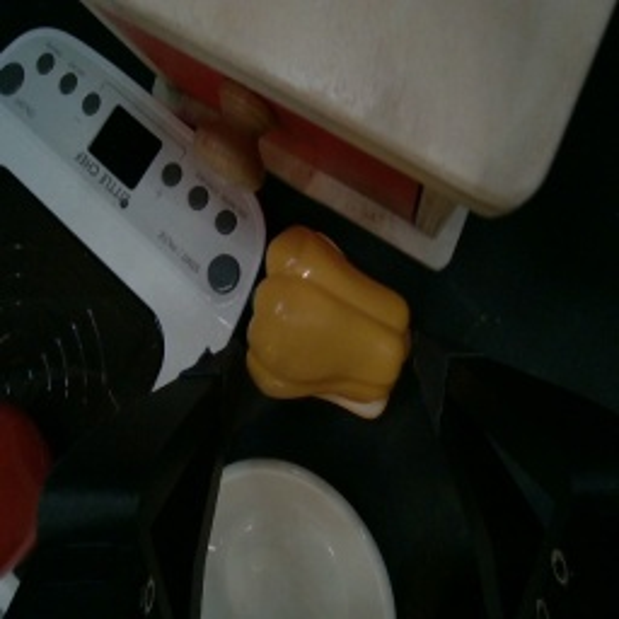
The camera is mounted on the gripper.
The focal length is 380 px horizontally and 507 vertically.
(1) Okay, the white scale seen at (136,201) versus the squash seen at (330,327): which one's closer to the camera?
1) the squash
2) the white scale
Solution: 1
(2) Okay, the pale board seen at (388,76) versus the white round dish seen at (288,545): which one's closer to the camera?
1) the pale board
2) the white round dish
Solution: 1
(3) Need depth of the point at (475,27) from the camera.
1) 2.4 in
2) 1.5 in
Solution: 1
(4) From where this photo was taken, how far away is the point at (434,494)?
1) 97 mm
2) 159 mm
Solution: 2
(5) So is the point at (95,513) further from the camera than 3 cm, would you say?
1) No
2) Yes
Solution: 2
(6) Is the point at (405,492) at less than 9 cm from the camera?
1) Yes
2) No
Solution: 2
